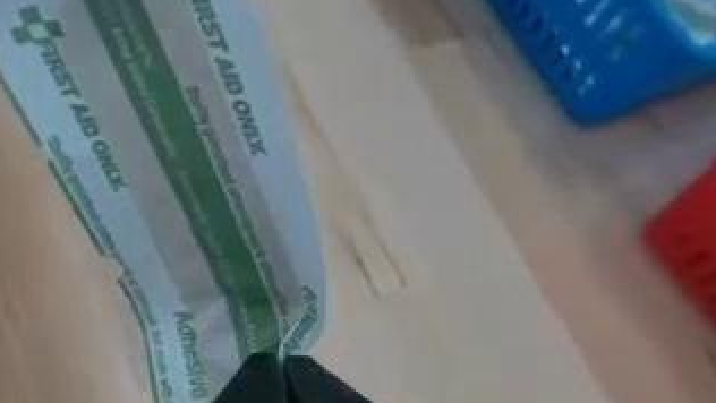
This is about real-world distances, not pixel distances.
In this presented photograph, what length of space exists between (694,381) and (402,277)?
10.1 centimetres

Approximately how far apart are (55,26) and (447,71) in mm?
196

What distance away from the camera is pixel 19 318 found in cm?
18.0

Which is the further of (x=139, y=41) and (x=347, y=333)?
(x=347, y=333)

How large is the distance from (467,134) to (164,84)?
6.88 inches

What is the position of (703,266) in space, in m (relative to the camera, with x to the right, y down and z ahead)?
(0.108, 0.021, 0.258)

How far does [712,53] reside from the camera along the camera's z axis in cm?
23.7

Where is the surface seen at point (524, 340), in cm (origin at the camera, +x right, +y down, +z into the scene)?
(5.0, 4.3, 23.7)

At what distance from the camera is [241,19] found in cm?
10.8

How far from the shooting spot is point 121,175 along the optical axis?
111 millimetres

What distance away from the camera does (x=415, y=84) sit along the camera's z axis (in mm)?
272

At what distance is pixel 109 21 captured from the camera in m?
0.102

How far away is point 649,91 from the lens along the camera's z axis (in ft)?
0.873

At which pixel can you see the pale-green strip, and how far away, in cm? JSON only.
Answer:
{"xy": [164, 134], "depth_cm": 11.0}

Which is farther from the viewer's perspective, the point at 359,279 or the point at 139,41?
the point at 359,279

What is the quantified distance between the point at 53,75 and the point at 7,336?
102mm

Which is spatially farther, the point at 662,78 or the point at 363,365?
the point at 662,78

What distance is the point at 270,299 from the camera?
125mm
